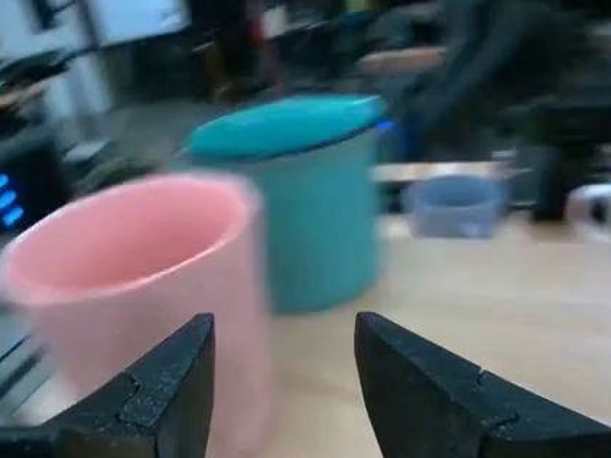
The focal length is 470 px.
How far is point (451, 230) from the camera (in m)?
0.462
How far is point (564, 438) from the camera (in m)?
0.047
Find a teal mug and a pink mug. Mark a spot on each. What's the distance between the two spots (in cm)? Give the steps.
Teal mug: pixel (309, 198), depth ≈ 24.9 cm
Pink mug: pixel (143, 307), depth ≈ 14.4 cm
Offset across the image ≈ 8.0 cm
Depth offset = 24.9 - 14.4 = 10.5 cm
Total distance = √(offset across the image² + depth offset²) = √(8.0² + 10.5²) = 13.2 cm
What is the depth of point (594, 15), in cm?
25.4
